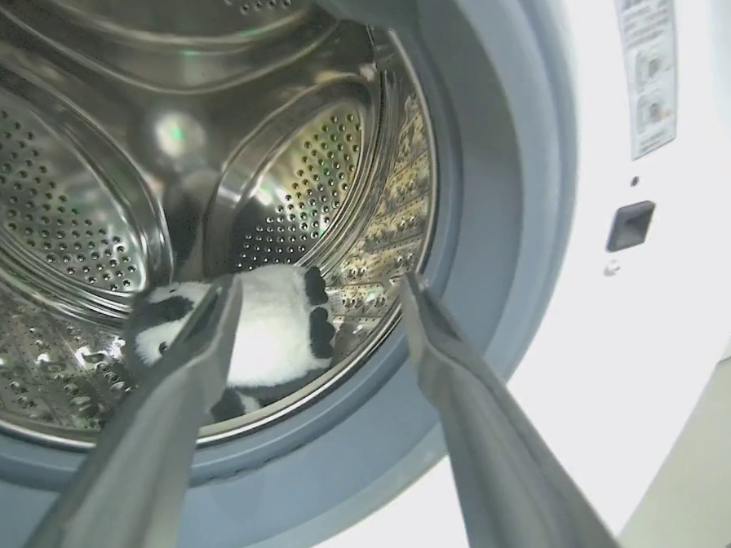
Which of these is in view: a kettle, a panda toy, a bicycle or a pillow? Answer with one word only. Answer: Panda
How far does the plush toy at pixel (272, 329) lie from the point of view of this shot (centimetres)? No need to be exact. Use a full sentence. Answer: Measured from the camera, the plush toy at pixel (272, 329) is 38 cm away.
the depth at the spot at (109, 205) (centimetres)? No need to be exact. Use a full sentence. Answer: The spot at (109, 205) has a depth from the camera of 45 cm.
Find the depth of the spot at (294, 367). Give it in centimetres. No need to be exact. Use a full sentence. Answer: Seen from the camera, the spot at (294, 367) lies at a depth of 38 cm.
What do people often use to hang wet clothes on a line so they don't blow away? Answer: Clothes pegs
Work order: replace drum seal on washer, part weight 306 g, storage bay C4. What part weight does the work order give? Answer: The work order gives a part weight of 306 g.
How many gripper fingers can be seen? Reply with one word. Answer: Two
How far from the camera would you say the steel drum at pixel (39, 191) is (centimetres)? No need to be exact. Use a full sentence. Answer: The distance between the lens and the steel drum at pixel (39, 191) is 42 cm.
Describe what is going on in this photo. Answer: A gripper with two grey fingers is reaching into the open front of a white washing machine. Inside the shiny perforated metal drum lies a black and white plush panda. A grey rubber seal runs around the opening.
